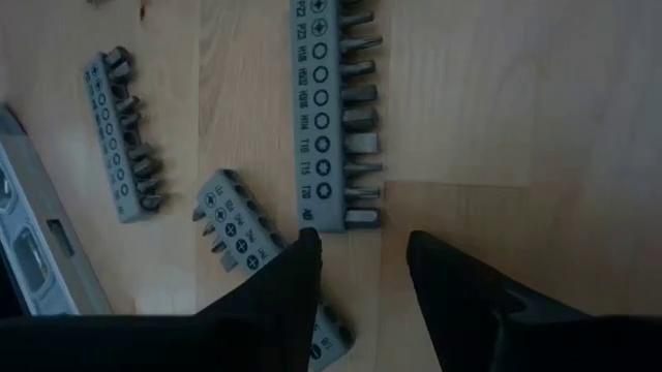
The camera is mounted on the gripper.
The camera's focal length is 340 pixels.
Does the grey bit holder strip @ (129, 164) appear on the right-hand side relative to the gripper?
No
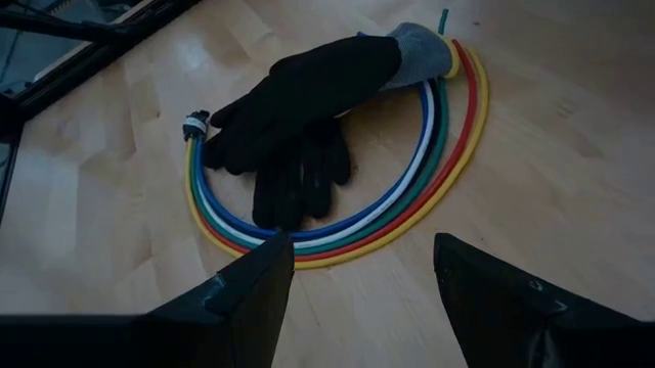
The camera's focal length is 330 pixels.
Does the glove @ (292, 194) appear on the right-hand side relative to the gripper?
No
